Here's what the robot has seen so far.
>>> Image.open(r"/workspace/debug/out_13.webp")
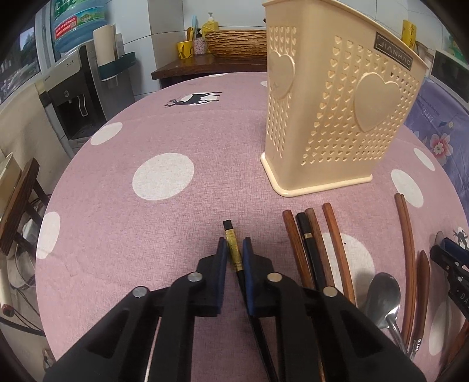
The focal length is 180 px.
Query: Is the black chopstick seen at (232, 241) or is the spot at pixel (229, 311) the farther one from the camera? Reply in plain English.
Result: The more distant is the black chopstick seen at (232, 241).
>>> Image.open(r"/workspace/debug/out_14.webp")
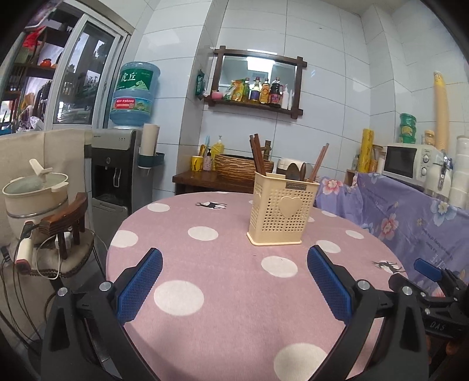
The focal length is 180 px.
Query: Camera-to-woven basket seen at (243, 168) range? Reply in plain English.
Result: It's roughly 99.2 centimeters from the lens.
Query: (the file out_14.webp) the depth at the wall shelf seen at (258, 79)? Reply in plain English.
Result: Its depth is about 116.0 centimeters.
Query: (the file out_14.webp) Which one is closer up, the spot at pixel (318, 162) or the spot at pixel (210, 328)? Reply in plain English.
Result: The spot at pixel (210, 328) is closer to the camera.
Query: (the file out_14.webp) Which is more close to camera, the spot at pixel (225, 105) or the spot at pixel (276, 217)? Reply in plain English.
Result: The spot at pixel (276, 217) is closer to the camera.
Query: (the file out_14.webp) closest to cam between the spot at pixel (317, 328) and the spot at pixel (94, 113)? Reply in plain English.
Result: The spot at pixel (317, 328) is closer to the camera.
